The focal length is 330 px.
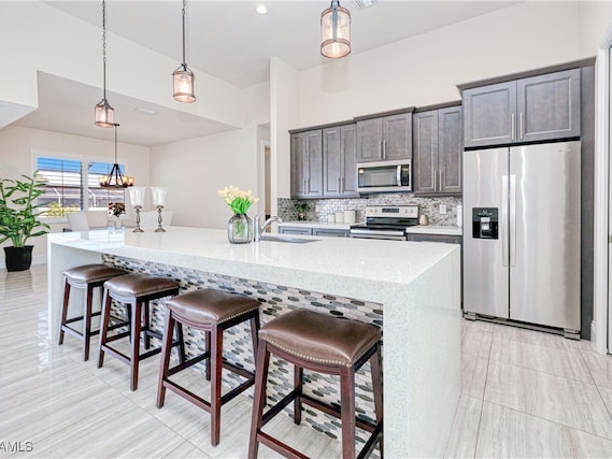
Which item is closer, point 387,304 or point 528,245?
point 387,304

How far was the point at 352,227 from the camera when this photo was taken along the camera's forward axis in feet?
14.0

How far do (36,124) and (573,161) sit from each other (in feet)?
27.1

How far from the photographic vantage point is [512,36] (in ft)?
12.2

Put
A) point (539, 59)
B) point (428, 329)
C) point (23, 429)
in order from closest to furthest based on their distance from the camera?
point (428, 329)
point (23, 429)
point (539, 59)

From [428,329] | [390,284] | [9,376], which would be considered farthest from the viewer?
[9,376]

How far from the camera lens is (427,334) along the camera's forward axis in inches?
48.8

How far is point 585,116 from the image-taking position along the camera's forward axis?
2773 millimetres

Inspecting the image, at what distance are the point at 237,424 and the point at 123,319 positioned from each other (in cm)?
179

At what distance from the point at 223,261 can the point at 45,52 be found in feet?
12.5

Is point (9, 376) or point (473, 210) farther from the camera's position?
point (473, 210)

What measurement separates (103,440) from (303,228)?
3.30m

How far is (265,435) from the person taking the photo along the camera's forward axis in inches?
54.1

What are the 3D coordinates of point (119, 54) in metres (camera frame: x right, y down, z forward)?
(-2.41, -2.27, 4.20)

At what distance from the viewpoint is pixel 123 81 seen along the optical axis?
13.9ft

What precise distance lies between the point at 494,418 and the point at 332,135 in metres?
3.86

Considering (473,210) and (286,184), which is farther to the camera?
(286,184)

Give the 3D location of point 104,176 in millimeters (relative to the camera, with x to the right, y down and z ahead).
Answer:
(-4205, -1100, 6774)

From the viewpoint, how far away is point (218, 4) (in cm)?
362

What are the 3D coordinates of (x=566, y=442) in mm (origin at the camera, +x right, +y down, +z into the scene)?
(1275, 1044, 1617)

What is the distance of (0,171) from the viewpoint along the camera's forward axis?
6.13 meters

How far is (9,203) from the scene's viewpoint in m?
6.13

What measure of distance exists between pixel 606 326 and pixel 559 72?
2.15 m
